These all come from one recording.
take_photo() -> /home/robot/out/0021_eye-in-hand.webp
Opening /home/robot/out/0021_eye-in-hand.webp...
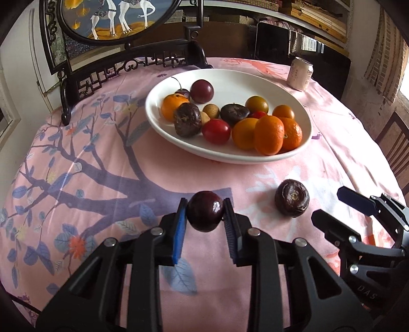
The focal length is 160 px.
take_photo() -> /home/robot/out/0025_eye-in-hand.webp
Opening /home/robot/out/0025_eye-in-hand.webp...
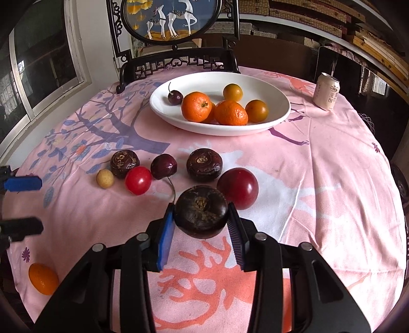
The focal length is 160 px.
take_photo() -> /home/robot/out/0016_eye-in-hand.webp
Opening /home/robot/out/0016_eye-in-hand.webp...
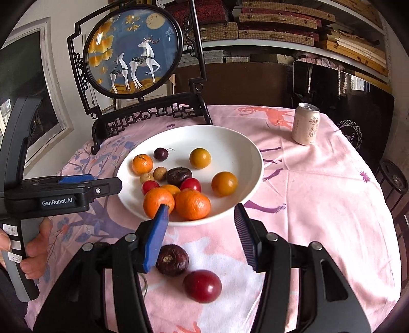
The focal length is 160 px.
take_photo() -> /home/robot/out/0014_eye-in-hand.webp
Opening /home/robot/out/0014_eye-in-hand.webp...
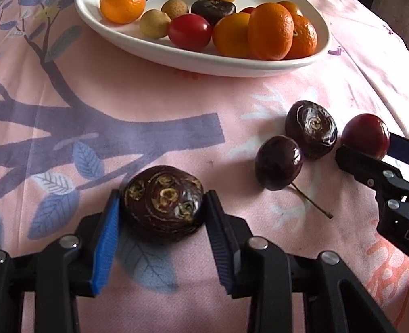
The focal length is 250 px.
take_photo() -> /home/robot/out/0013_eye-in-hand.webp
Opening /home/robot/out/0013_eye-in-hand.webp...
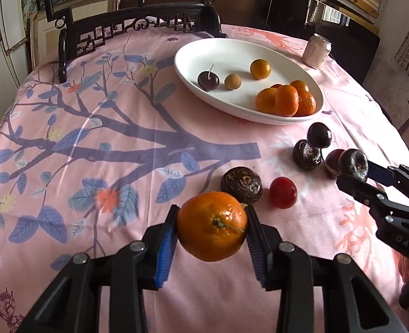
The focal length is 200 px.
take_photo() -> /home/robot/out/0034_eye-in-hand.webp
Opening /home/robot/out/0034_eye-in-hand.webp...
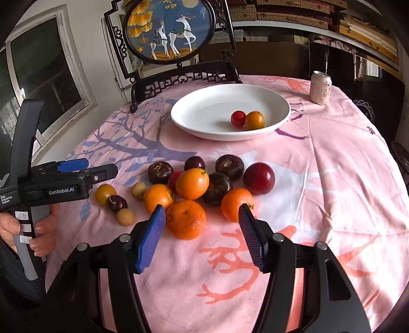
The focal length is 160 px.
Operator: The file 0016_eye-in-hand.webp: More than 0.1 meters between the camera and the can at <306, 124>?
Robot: Yes.
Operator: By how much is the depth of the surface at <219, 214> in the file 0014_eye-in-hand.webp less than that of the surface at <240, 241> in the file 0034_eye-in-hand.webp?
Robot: 0.052 meters.
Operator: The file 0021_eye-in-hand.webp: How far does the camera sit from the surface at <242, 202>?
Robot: 0.151 meters.
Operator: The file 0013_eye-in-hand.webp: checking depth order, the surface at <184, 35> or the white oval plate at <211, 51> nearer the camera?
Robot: The white oval plate at <211, 51>.
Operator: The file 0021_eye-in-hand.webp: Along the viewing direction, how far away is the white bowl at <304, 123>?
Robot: 0.199 meters.
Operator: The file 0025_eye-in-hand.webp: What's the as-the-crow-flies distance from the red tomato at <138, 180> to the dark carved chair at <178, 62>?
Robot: 0.447 meters.
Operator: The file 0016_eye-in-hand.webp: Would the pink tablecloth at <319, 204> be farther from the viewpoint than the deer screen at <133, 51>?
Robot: No.
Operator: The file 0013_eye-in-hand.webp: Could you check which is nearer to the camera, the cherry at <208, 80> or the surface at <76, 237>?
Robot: The surface at <76, 237>.
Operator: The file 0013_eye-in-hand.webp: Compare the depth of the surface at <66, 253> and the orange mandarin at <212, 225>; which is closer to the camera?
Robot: The orange mandarin at <212, 225>.
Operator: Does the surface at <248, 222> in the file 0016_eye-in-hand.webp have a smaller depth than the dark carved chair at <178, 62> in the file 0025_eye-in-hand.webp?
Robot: Yes.
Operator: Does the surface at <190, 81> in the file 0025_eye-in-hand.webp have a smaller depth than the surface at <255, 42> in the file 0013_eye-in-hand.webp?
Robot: Yes.
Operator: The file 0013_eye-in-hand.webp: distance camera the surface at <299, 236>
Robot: 0.174 meters.
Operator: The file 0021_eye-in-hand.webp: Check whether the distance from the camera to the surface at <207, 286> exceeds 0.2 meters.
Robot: No.
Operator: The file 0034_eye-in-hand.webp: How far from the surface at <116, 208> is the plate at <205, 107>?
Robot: 0.297 meters.
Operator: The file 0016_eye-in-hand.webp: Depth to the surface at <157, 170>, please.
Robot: 0.261 meters.
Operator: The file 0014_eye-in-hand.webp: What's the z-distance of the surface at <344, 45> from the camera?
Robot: 0.253 meters.
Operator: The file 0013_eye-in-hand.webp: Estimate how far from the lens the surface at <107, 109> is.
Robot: 0.240 meters.
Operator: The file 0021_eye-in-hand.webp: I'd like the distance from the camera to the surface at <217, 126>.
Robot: 0.171 meters.
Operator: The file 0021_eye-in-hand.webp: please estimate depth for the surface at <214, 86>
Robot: 0.283 meters.
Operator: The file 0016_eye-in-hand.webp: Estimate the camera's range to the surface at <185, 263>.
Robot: 0.152 meters.
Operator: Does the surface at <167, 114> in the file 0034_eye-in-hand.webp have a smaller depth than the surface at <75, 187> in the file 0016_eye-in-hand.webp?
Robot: No.
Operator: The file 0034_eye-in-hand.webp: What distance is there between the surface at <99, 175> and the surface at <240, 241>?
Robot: 0.170 meters.
